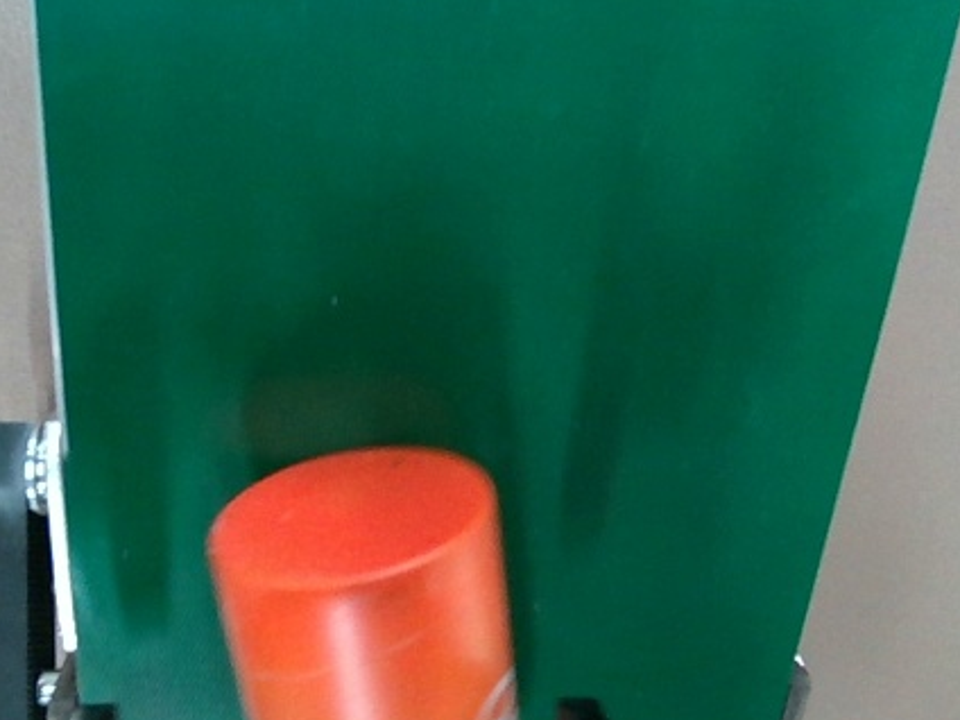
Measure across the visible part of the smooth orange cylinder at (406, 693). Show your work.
True span ≈ 4.4 cm
Endpoints: (245, 710), (513, 682)
Span in the image = √((513 - 245)² + (710 - 682)²) = 269 px
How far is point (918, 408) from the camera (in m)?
0.254
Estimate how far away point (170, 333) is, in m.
0.150
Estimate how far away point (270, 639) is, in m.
0.130
